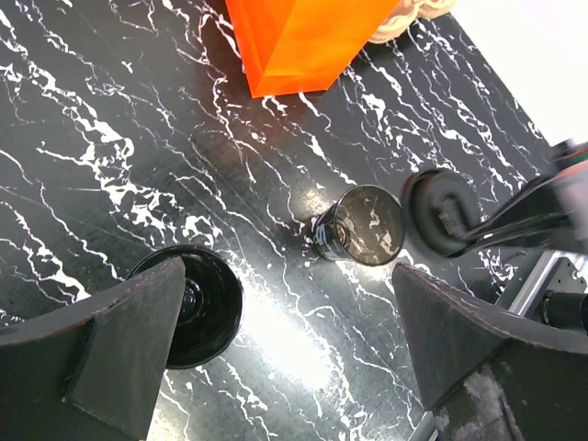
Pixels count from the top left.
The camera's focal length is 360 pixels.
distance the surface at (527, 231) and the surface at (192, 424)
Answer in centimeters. ~36.1 centimeters.
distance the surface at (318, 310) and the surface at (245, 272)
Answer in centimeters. ~10.3 centimeters.
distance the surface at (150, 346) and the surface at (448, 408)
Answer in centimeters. ~9.0 centimeters.
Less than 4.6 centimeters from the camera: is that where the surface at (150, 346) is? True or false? False.
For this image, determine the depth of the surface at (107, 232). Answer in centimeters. ~37.5 centimeters.
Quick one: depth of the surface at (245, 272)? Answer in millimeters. ~419 millimeters.
